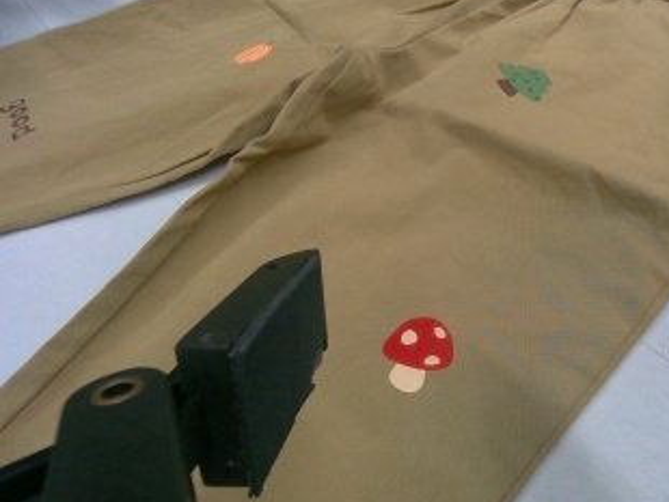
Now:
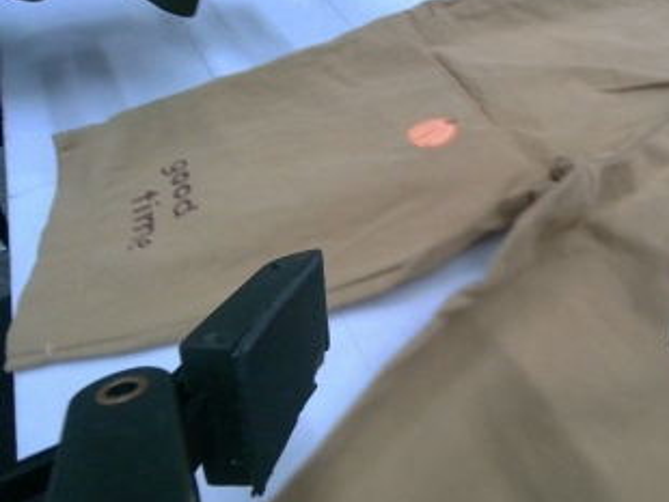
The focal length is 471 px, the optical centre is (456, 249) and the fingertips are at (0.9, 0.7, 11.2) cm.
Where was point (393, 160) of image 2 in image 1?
[218, 77]
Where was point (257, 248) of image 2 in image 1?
[93, 152]
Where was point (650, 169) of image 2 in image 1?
[432, 59]
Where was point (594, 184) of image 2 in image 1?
[373, 66]
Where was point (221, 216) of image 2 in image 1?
[57, 133]
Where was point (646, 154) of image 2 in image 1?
[426, 46]
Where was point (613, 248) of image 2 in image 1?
[398, 117]
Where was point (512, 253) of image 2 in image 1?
[292, 112]
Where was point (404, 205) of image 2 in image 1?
[225, 107]
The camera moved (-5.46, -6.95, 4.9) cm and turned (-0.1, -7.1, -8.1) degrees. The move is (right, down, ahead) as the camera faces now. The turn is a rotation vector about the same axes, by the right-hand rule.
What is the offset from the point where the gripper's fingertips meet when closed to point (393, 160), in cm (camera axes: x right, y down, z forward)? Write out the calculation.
In image 1: (218, 77)
Lens distortion: small
Corrected for the turn = (218, 77) rotated by (0.1, 7.1, 8.1) degrees = (312, 58)
Disparity in y = 58 - 160 = -102 px
Pixels from centre = 58 - 249 = -191 px
Depth = (focal length * move down - pixels from centre * move ahead) / disparity = (471 * (-6.95) - (-191) * 4.9) / (-102) = (-3273.45 - (-935.9)) / (-102) = -2337.55 / (-102) = 22.9 cm
Right of the camera = (x - centre x) * depth / focal length = (393 - 456) * 22.9 / 471 = -3.1 cm
Down from the camera = (y - centre y) * depth / focal length = (160 - 249) * 22.9 / 471 = -4.3 cm
From the fingertips = (right, down, depth) - fingertips = (-3.1, -4.3, 22.9) - (0.9, 0.7, 11.2) = (-4.0, -5.0, 11.7) cm
Between the fingers? no
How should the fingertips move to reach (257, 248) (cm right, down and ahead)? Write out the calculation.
In image 1: (93, 152)
Lens distortion: small
Corrected for the turn = (93, 152) rotated by (0.1, 7.1, 8.1) degrees = (193, 116)
Disparity in y = 116 - 248 = -132 px
Pixels from centre = 116 - 249 = -133 px
Depth = (focal length * move down - pixels from centre * move ahead) / disparity = (471 * (-6.95) - (-133) * 4.9) / (-132) = (-3273.45 - (-651.7)) / (-132) = -2621.75 / (-132) = 19.9 cm
Right of the camera = (x - centre x) * depth / focal length = (257 - 456) * 19.9 / 471 = -8.4 cm
Down from the camera = (y - centre y) * depth / focal length = (248 - 249) * 19.9 / 471 = 0.0 cm
From the fingertips = (right, down, depth) - fingertips = (-8.4, 0.0, 19.9) - (0.9, 0.7, 11.2) = (-9.3, -0.7, 8.7) cm
Between the fingers? no
